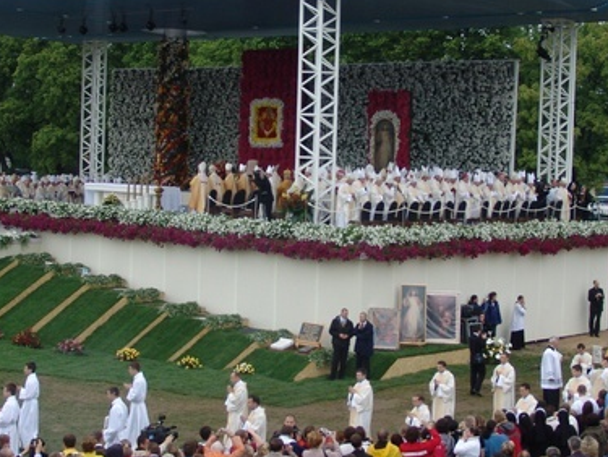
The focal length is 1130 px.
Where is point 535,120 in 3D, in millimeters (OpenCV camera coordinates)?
(8074, -3755, 39224)

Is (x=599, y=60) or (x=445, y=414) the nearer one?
(x=445, y=414)

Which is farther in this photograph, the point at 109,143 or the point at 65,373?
the point at 109,143

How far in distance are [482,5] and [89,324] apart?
40.2 feet

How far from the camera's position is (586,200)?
28084 mm

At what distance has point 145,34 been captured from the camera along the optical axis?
3609 cm

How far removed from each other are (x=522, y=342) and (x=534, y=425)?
1166cm

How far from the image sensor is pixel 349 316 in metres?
21.6

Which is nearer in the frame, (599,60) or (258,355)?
(258,355)

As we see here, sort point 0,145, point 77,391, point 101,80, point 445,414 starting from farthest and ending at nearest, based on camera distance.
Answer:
point 0,145 > point 101,80 > point 77,391 > point 445,414

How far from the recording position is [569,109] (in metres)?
28.0

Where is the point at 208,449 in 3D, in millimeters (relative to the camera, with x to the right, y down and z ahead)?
(-940, 2174, 11204)

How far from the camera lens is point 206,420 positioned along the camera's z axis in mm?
17517

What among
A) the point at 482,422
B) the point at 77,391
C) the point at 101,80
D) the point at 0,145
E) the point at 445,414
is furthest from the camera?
the point at 0,145

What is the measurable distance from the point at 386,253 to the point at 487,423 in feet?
30.2

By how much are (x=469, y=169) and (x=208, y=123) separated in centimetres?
947

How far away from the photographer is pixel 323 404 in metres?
18.8

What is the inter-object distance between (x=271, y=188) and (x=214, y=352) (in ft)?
13.5

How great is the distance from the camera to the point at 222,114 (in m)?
35.8

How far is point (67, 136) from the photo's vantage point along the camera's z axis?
4490cm

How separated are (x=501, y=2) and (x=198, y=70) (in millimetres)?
12577

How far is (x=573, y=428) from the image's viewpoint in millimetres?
12872

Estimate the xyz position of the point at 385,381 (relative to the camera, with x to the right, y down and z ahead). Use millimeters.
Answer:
(1478, 2788, 20682)
